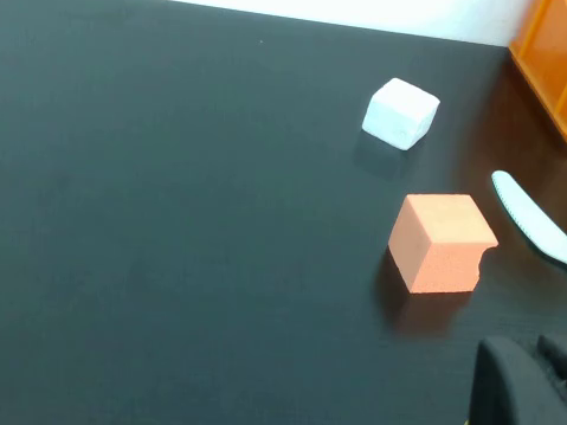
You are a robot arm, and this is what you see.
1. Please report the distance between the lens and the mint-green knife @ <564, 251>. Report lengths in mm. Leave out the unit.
430
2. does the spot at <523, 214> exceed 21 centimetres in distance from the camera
yes
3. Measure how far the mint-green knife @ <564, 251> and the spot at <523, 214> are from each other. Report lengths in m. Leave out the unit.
0.035
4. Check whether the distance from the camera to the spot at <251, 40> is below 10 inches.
no
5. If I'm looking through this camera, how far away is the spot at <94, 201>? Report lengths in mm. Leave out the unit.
389
